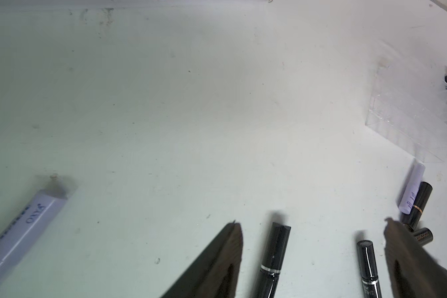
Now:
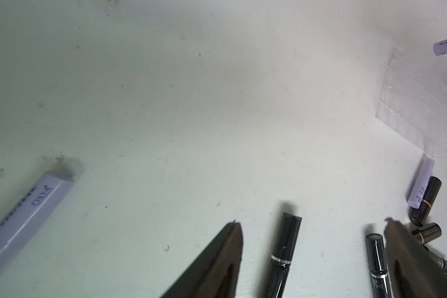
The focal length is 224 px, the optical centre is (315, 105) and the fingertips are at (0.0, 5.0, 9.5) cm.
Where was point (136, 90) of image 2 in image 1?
[127, 108]
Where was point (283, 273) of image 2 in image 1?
[273, 282]
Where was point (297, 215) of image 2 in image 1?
[287, 225]
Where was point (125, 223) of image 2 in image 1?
[117, 237]
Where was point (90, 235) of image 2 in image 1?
[82, 250]
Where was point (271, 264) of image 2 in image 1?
[261, 274]
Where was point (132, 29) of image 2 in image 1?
[124, 50]
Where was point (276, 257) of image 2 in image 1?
[266, 267]
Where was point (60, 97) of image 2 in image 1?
[54, 118]
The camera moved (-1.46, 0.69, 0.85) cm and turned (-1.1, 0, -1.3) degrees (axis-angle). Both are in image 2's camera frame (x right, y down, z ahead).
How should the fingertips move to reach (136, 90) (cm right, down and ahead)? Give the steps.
In image 1: (127, 108)
Lens distortion: small, but non-square pixels can throw off triangulation
Depth by eye ~ 19.0 cm
Right of the camera = (x - centre x) * depth / focal length = (136 - 315) * 19.0 / 224 = -15.2 cm
Down from the camera = (y - centre y) * depth / focal length = (90 - 105) * 19.0 / 224 = -1.3 cm
From the fingertips = (right, down, depth) - fingertips = (-15.2, -1.3, 19.0) - (0.0, 5.0, 9.5) = (-15.2, -6.3, 9.5) cm
Is that point where the fingertips would close? no
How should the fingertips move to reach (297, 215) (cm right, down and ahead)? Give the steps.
In image 1: (287, 225)
Lens distortion: small
Corrected for the turn = (287, 225) rotated by (1.1, 0, 1.3) degrees = (285, 219)
Disparity in x = 285 - 297 = -12 px
Pixels from centre = 285 - 315 = -30 px
Depth = (focal length * move right - pixels from centre * move ahead) / disparity = (224 * (-1.46) - (-30) * 0.85) / (-12) = (-327.04 - (-25.5)) / (-12) = -301.54 / (-12) = 25.1 cm
Right of the camera ~ -2.0 cm
Down from the camera ~ 11.6 cm
From the fingertips = (right, down, depth) - fingertips = (-2.0, 11.6, 25.1) - (0.0, 5.0, 9.5) = (-2.0, 6.6, 15.6) cm
Is that point where the fingertips would close? no
